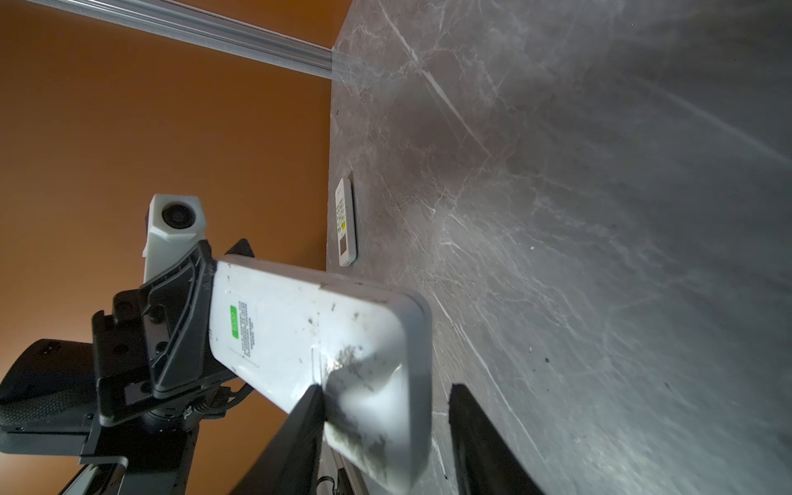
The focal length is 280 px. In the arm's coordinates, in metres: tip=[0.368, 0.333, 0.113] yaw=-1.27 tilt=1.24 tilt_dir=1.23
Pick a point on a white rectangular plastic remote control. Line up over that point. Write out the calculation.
White rectangular plastic remote control: at (345, 215)
Going straight down, the gripper lands at: (383, 398)
Gap right in the picture ≈ -0.335 m
Gap up in the picture ≈ 0.134 m
Picture right, in the arm's axes = (cos(yaw), sin(yaw)) = (cos(-1.27), sin(-1.27)) = (0.296, -0.955)
Picture up, in the arm's axes = (-sin(yaw), cos(yaw)) = (0.955, 0.296)
Move = gap right · picture right + gap up · picture up = -0.335 · (0.296, -0.955) + 0.134 · (0.955, 0.296) = (0.029, 0.360) m
Goal = tip + move = (0.368, 0.333) + (0.029, 0.360) = (0.397, 0.693) m
Distance to move = √(0.029² + 0.360²) = 0.361 m
Lined up before the move (within 0.02 m)? 0.361 ≥ 0.02, so no
